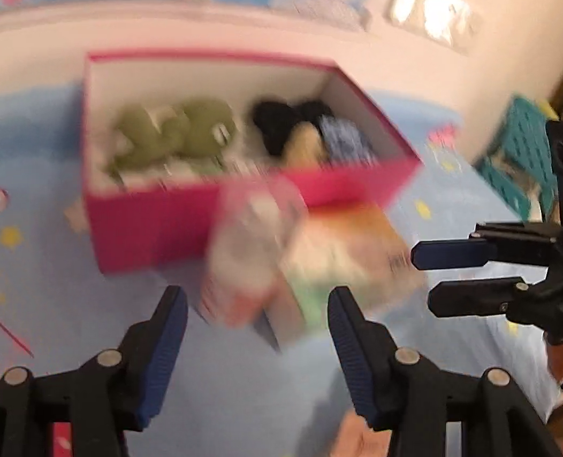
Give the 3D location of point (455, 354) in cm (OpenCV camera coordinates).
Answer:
(16.7, 12.1, 26.7)

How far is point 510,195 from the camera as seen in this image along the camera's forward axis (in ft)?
2.526

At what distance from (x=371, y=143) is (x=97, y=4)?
0.321 metres

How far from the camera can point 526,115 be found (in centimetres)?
67.5

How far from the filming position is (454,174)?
50.1cm

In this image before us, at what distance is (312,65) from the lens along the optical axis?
35.1 centimetres

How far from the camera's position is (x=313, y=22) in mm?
348

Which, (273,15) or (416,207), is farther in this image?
(416,207)

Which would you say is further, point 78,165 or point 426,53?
point 426,53

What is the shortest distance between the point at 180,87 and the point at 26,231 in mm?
204

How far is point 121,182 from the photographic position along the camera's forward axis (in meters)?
0.265

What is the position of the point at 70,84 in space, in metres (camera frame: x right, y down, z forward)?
(-0.219, -0.150, 0.269)

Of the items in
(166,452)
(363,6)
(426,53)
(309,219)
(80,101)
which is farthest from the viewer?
(426,53)

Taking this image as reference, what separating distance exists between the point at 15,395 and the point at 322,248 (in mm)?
202

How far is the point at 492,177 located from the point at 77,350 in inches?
39.77

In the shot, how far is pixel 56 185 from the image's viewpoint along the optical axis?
10.22 inches

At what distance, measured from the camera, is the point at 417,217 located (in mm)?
385

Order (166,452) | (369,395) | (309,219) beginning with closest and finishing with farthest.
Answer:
(369,395), (166,452), (309,219)

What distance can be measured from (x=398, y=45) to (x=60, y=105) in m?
0.466

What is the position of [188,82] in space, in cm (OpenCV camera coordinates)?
(-9.3, -14.8, 30.1)

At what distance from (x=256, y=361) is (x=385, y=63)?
451 millimetres

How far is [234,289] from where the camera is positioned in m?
0.185

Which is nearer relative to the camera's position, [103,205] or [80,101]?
[103,205]
